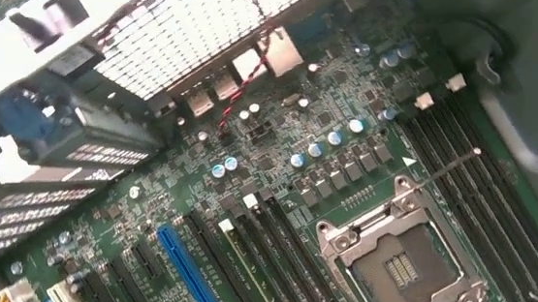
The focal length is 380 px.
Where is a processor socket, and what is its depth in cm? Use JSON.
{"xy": [399, 264], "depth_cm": 23.6}
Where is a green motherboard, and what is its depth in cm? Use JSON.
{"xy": [242, 196], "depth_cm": 24.5}
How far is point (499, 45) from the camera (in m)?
0.191
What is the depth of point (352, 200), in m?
0.238
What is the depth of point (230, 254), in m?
0.248
